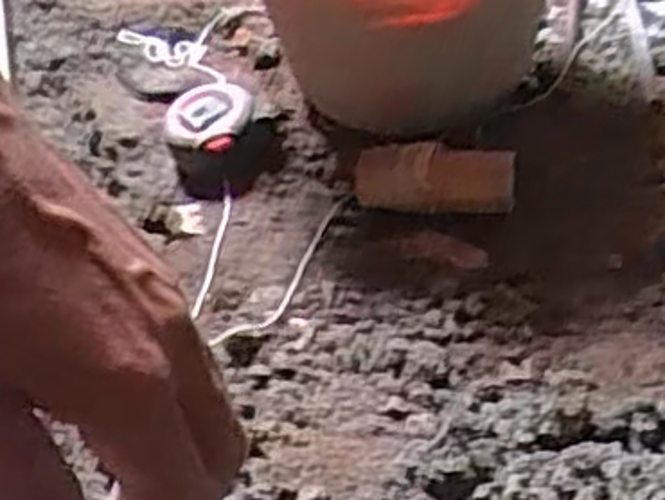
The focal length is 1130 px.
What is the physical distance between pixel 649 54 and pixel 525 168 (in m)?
0.12

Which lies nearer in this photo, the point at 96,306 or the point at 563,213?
the point at 96,306

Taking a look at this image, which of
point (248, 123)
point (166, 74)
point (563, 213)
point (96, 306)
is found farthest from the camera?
point (166, 74)

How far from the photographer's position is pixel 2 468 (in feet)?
1.07

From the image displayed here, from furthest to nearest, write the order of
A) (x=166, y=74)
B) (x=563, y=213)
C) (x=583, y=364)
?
(x=166, y=74), (x=563, y=213), (x=583, y=364)

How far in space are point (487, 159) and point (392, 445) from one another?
19.8 centimetres

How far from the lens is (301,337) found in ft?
1.96

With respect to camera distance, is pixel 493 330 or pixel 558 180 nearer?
pixel 493 330

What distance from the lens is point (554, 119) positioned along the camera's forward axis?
69.0 cm

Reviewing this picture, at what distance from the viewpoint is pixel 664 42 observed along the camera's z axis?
2.348 ft

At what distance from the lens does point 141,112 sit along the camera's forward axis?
2.498ft

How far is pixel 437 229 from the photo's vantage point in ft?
2.08

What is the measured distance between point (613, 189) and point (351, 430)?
21.1 cm

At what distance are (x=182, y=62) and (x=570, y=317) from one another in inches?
13.69

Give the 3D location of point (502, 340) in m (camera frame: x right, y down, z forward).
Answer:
(0.086, 0.046, 0.570)

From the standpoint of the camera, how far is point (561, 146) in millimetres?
673

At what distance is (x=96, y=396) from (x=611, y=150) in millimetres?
416

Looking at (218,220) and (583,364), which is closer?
(583,364)

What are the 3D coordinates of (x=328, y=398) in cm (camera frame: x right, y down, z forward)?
(-0.2, 7.4, 56.2)

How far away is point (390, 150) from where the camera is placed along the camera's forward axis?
672mm

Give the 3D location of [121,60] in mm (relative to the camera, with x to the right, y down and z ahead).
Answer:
(-148, -133, 801)

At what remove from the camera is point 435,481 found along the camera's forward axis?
486 mm
